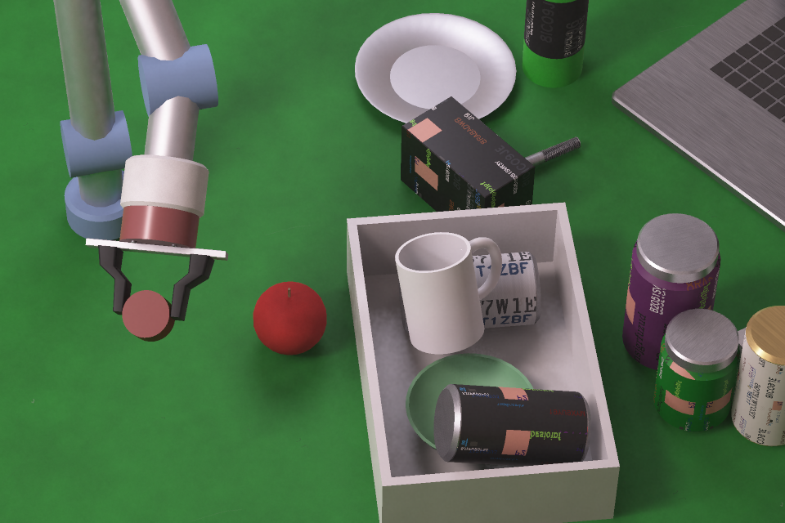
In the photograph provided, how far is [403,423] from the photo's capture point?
2.326 metres

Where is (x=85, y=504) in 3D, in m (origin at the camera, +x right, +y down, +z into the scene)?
(-0.264, 0.209, 2.269)

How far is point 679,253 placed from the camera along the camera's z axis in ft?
7.486

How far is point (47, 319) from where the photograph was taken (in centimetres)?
240.4

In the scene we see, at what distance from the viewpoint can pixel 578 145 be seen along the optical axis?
2.539m

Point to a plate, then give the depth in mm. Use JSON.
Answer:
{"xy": [434, 66], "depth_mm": 2617}

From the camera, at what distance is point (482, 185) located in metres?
2.415

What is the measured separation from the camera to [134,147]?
254.5 centimetres

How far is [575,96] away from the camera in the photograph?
2.597 metres

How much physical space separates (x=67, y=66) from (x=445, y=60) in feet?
1.442

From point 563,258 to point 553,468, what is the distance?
248 mm

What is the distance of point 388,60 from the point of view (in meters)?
2.617

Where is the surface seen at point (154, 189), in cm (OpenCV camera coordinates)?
(-19.4, -5.9, 215.2)

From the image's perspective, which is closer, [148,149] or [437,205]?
[148,149]

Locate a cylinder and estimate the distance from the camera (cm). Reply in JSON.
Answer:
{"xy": [148, 315], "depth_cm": 215.8}

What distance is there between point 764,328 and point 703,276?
0.240 feet

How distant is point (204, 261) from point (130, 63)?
512mm

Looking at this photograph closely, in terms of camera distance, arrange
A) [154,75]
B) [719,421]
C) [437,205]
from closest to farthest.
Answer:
[154,75] < [719,421] < [437,205]
